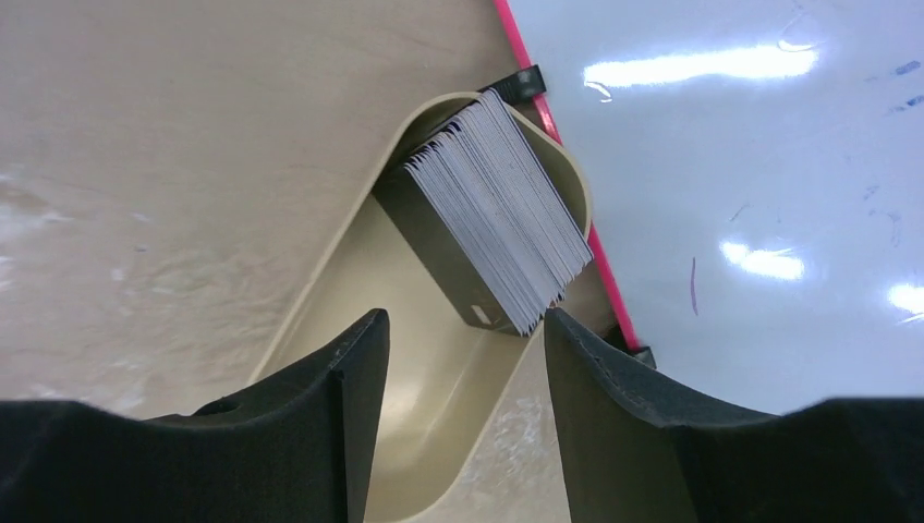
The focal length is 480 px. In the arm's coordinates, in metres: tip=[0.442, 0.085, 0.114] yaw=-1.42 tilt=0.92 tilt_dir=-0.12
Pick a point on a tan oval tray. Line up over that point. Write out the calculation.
Tan oval tray: at (360, 282)
Where the gripper would land: (406, 296)
Offset right in the picture: about -0.022 m
Offset up in the picture: about 0.006 m
Picture right, in the arm's axes = (cos(yaw), sin(yaw)) = (cos(-1.42), sin(-1.42)) = (0.150, -0.989)
Picture up, in the arm's axes = (-sin(yaw), cos(yaw)) = (0.989, 0.150)
Move = offset right * picture right + offset up * picture up = -0.022 * (0.150, -0.989) + 0.006 * (0.989, 0.150) = (0.003, 0.023) m
Goal = tip + move = (0.442, 0.085) + (0.003, 0.023) = (0.445, 0.108) m
Distance to move = sqrt(0.003^2 + 0.023^2) = 0.023 m
Lined up to begin with (within 0.02 m)? 0.023 >= 0.02, so no
